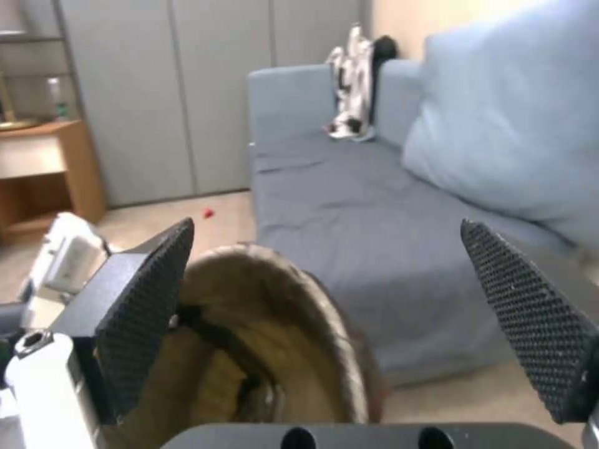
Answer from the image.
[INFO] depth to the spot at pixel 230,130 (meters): 1.8
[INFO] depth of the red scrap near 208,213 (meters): 1.8
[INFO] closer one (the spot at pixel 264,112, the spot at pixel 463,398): spot at pixel 463,398
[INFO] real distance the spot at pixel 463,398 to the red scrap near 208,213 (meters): 1.4
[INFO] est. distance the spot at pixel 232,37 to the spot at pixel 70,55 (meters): 0.9
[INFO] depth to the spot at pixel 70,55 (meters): 1.6
